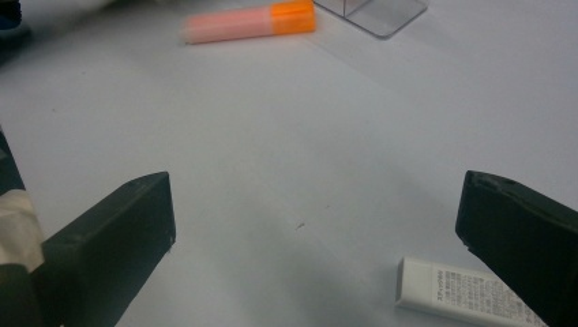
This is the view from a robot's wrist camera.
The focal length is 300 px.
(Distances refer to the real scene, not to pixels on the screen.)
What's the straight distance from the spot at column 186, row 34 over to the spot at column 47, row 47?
approx. 149 millimetres

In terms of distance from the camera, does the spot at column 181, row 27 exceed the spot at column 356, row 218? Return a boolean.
true

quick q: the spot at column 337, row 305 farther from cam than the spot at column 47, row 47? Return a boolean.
false

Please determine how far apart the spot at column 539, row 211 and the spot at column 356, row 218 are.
approx. 104 millimetres

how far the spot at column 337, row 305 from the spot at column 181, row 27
approx. 242 millimetres

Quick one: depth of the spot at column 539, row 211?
approx. 62 millimetres

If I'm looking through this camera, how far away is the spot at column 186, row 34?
approx. 251 millimetres

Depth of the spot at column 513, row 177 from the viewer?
approx. 164 millimetres

